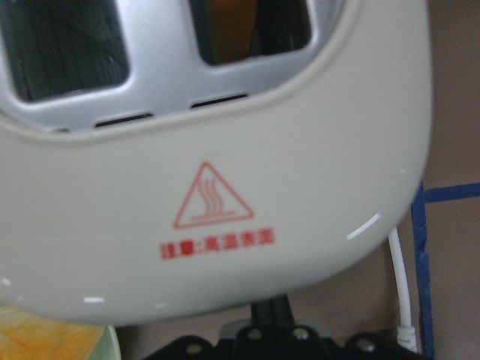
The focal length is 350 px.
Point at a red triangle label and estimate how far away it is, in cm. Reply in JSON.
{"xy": [212, 202], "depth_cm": 7.7}
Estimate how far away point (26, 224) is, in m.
0.08
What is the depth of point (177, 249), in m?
0.08
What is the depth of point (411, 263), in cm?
24.7
